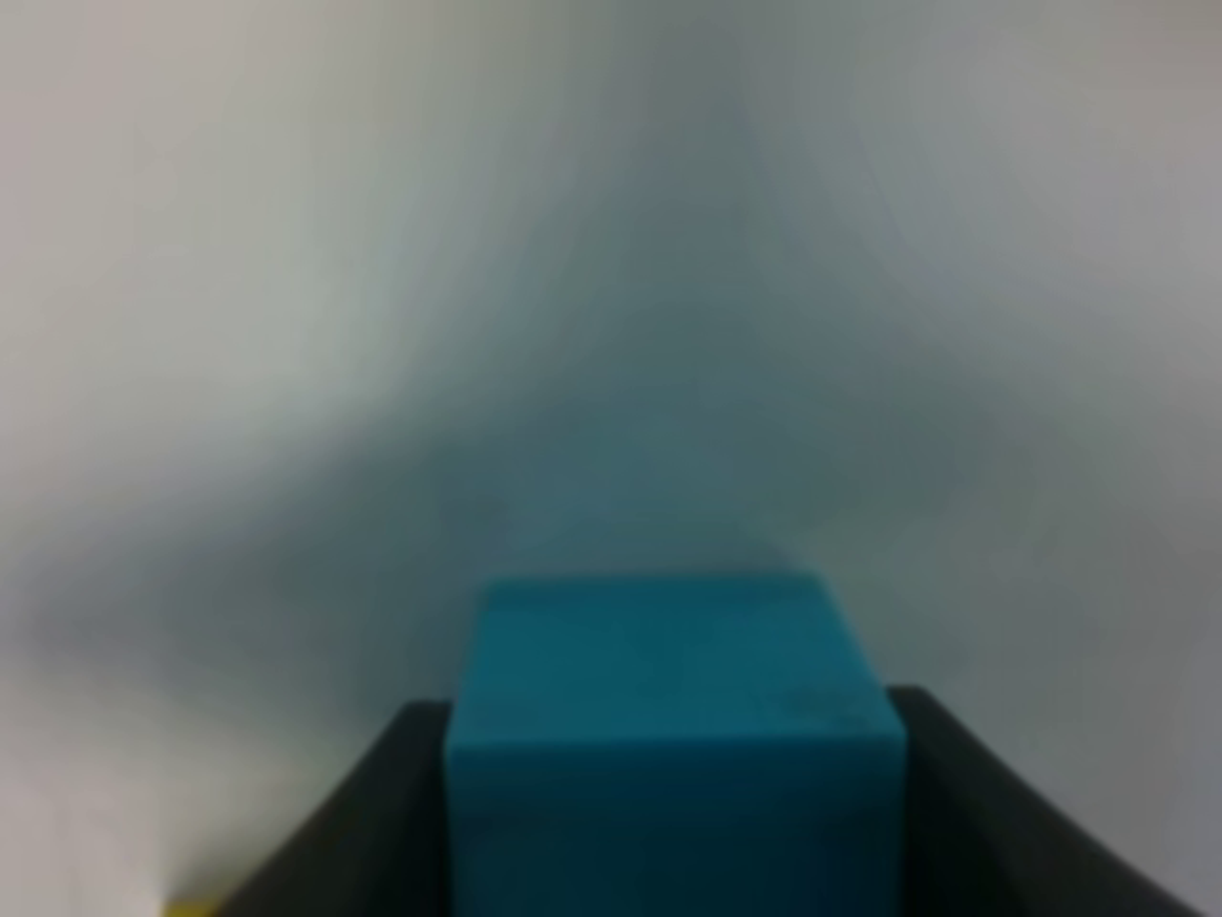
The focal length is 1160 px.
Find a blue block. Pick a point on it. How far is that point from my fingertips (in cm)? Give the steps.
Where the fingertips would meet: pixel (639, 749), depth ≈ 12.0 cm
Blue block: pixel (673, 746), depth ≈ 10.0 cm
Forward = object depth − fingertip depth = 10.0 − 12.0 = -2.0 cm
Right of the fingertips ≈ 0.3 cm
Down from the fingertips ≈ -0.5 cm
Distance = √(forward² + right² + down²) = √((-2.0)² + 0.3² + (-0.5)²) = 2.1 cm
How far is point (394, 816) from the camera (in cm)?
9.5
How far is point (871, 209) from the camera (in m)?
0.12
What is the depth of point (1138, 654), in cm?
13.9
